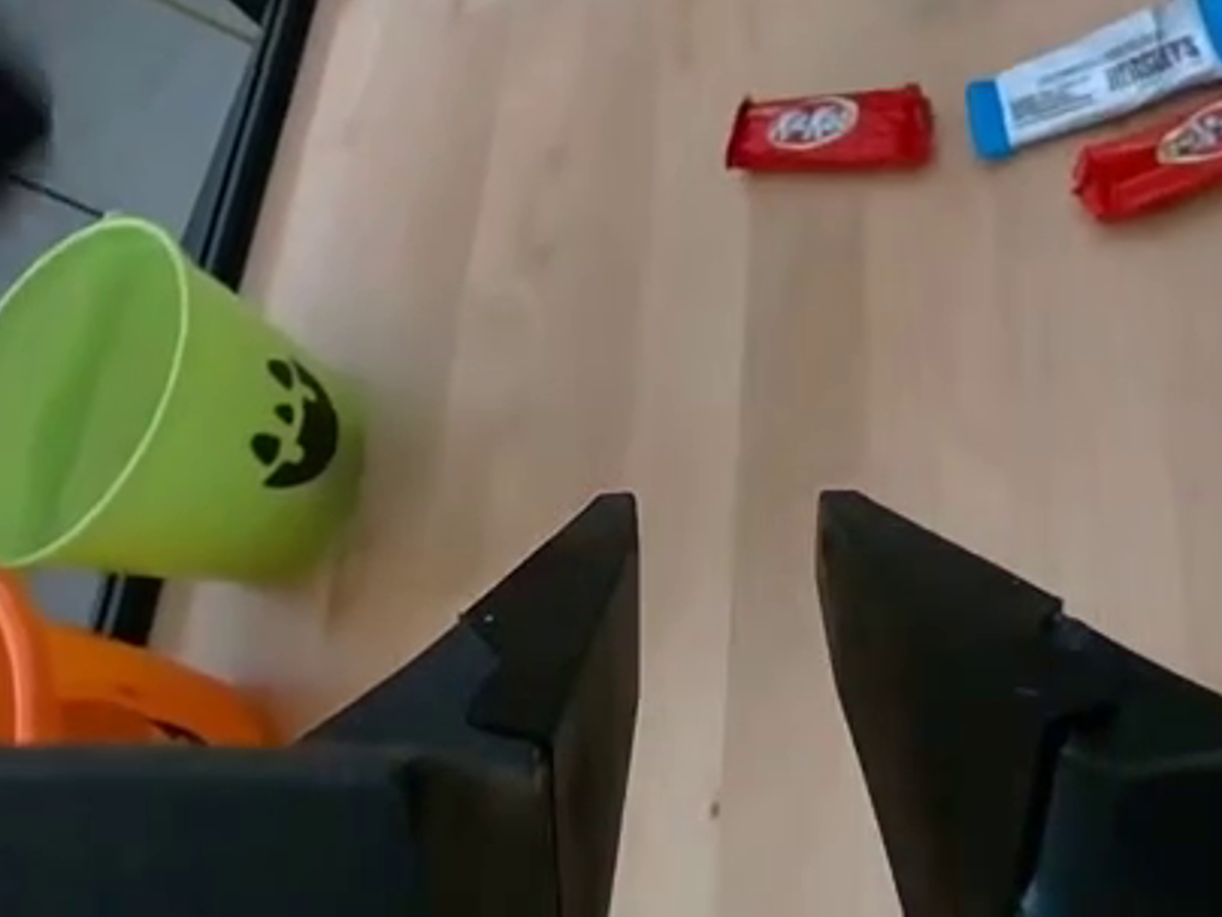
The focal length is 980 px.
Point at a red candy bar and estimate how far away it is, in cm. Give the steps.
Pixel: (851, 131)
Edge pixels: (732, 133), (931, 126)
Span in pixels = √((931 − 732)² + (133 − 126)²) = 199 px
Actual span ≈ 8.0 cm
Depth = focal length × actual span / span in pixels = 980 × 8.0 / 199 = 39.4 cm
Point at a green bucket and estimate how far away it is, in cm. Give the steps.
Pixel: (146, 494)
Edge pixels: (138, 571), (162, 230)
Span in pixels = √((162 − 138)² + (571 − 230)²) = 342 px
Actual span ≈ 13.3 cm
Depth = focal length × actual span / span in pixels = 980 × 13.3 / 342 = 38.1 cm
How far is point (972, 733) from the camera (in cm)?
6.9
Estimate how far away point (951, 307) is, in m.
0.35
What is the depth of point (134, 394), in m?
0.46
